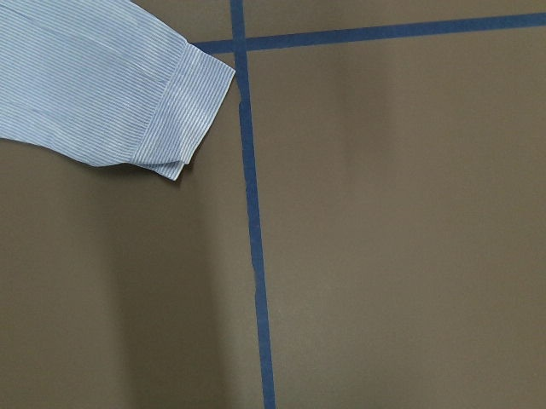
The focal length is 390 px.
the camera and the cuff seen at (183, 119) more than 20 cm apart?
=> Yep.
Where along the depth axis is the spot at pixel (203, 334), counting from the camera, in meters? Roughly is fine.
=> Looks like 0.34 m.
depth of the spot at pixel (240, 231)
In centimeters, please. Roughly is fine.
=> Approximately 33 cm.
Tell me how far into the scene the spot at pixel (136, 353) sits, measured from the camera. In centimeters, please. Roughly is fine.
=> 34 cm or so.
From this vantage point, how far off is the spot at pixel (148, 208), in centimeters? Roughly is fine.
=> That's 33 cm.
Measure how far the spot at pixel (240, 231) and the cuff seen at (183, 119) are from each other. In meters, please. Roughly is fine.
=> Roughly 0.10 m in a straight line.
